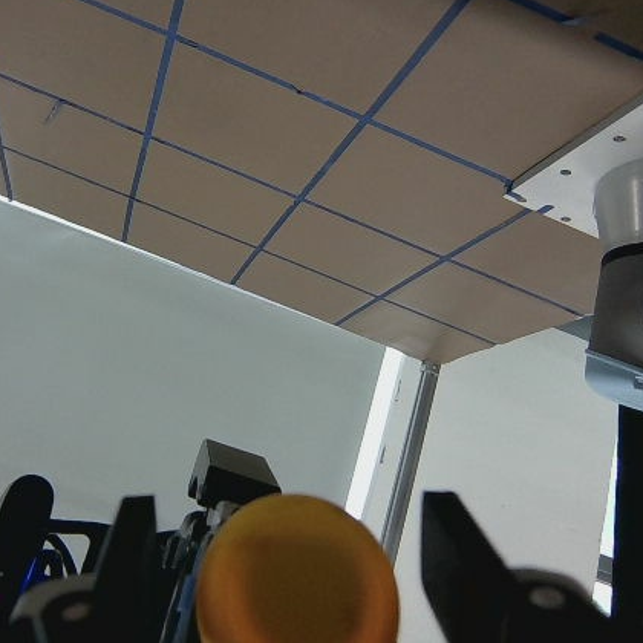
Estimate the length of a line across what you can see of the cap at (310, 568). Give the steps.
True size ≈ 3.8 cm
Opposite edges: (201, 568), (392, 568)
Size in pixels = 392 − 201 = 191 px
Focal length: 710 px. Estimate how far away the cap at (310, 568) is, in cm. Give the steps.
Distance = focal length × true size ÷ size in pixels = 710 × 3.8 ÷ 191 = 14.1 cm
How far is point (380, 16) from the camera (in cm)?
66.6
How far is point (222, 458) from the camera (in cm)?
29.1
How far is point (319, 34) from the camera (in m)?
0.71
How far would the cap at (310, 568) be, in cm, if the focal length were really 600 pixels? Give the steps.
Distance = focal length × true size ÷ size in pixels = 600 × 3.8 ÷ 191 = 11.9 cm
